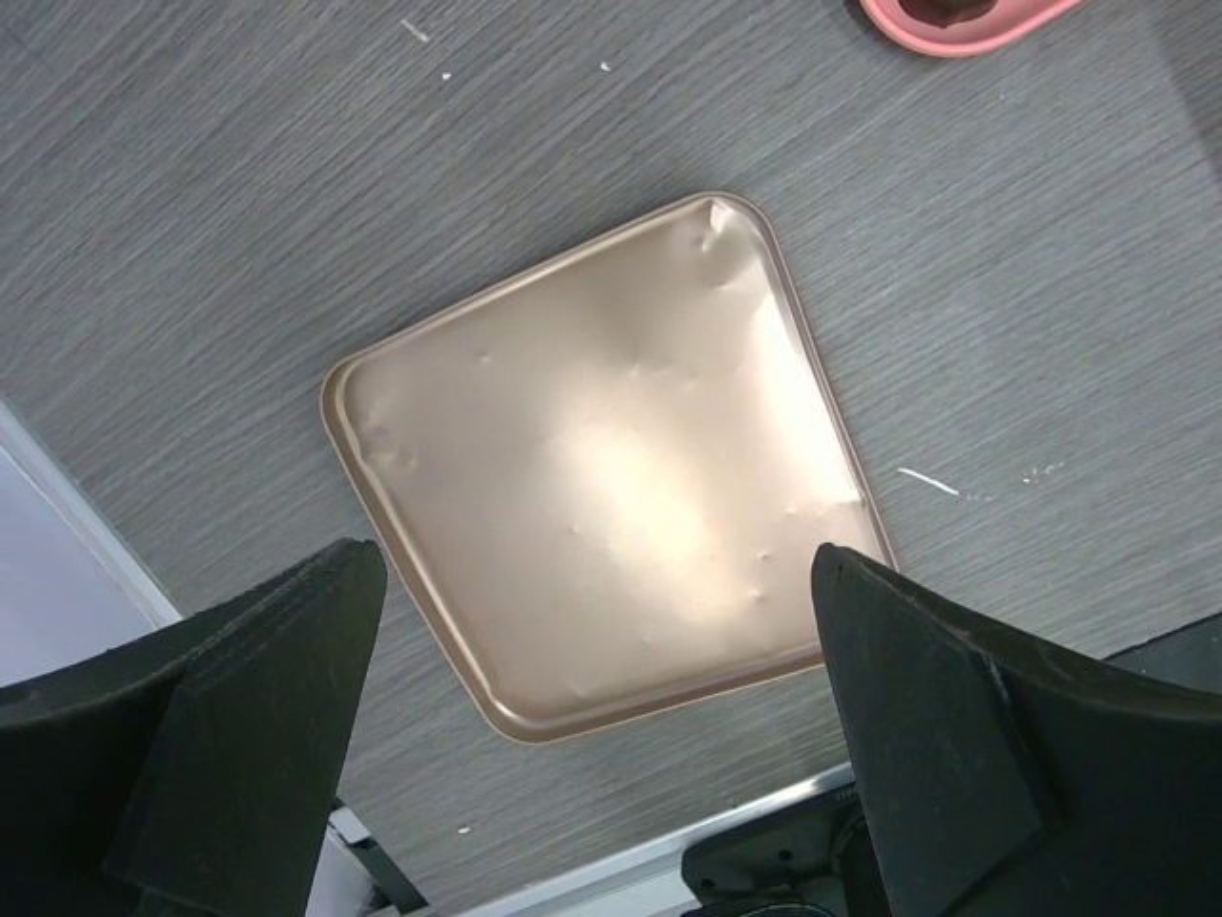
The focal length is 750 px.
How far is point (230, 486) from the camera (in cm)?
32.4
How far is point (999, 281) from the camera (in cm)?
25.4
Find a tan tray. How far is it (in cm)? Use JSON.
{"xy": [600, 463], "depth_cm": 29.5}
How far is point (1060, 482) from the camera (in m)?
0.273
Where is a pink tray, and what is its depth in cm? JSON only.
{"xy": [978, 37], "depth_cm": 22.5}
